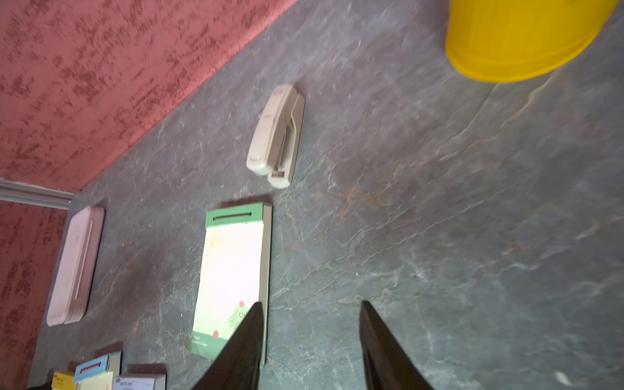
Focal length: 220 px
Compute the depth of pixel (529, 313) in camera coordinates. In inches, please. Roughly 5.2 inches from the viewpoint.
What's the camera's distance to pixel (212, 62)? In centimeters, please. The camera is 40.4 centimeters from pixel (212, 62).
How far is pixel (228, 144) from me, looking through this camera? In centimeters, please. It's about 32.0 centimeters away.
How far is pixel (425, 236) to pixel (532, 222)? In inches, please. Best guess: 2.5 inches.
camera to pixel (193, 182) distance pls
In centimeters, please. Approximately 33.9 centimeters.
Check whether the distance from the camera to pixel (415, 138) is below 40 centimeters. Yes.
